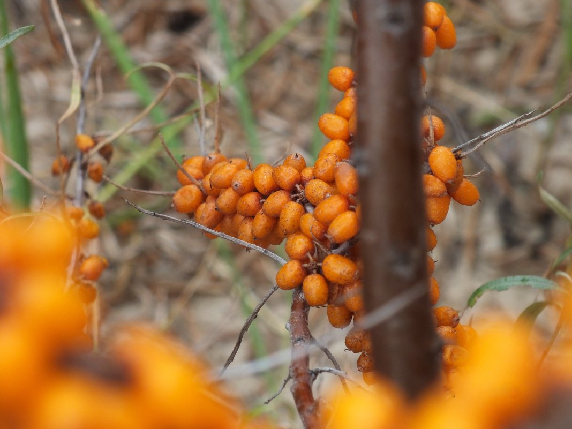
true distance the dry stick @ (x=210, y=231) to the sea buckthorn berry @ (x=443, y=163) ... 6.1 cm.
the dry stick @ (x=210, y=231) distance from lens ... 22.6 cm.
pixel (x=411, y=234) ↔ the narrow green leaf @ (x=511, y=284) distance ... 10.1 cm.
real distance pixel (x=299, y=191) to pixel (x=394, y=243) ... 7.0 cm.
